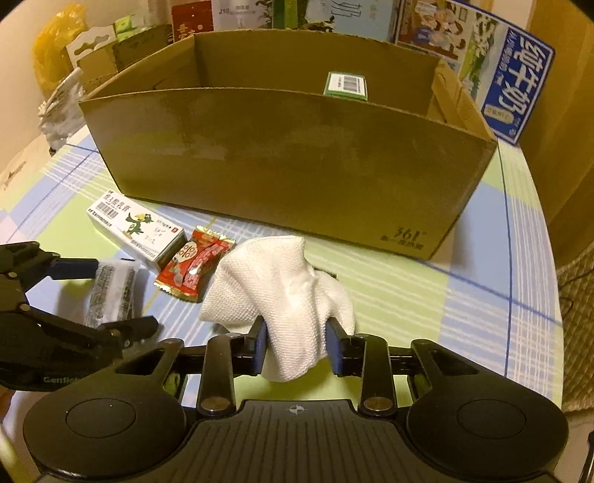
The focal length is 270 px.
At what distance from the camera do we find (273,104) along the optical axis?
0.460 feet

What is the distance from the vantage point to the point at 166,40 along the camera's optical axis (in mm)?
863

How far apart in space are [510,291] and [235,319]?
9.76 inches

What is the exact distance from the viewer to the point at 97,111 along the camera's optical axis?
6.52 inches

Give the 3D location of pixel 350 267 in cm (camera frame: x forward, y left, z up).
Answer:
(22.0, -4.3, -0.9)

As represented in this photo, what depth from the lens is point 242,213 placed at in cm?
23.6

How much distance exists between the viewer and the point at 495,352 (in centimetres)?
17.6

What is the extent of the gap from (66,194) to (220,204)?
24.8 centimetres

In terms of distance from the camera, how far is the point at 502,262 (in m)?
0.224

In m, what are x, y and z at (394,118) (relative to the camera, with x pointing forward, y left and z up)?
(0.129, -0.052, 0.074)

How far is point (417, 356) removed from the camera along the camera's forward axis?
0.076m

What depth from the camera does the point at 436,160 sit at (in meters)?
0.140

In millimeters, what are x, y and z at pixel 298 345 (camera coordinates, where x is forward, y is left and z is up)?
(117, -1, -39)

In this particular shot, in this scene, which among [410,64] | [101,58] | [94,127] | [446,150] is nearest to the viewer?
[446,150]

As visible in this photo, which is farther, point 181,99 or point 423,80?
point 423,80

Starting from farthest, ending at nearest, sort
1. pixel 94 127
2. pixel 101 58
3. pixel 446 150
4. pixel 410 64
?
pixel 101 58 → pixel 410 64 → pixel 94 127 → pixel 446 150

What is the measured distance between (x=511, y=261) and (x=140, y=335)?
340 millimetres

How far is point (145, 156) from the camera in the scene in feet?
0.668

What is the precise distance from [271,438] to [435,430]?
0.034 meters

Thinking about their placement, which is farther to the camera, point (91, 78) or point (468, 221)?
point (91, 78)

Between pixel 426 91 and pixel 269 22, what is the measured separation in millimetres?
303

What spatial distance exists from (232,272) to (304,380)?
9.2cm

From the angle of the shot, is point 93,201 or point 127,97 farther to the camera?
point 93,201
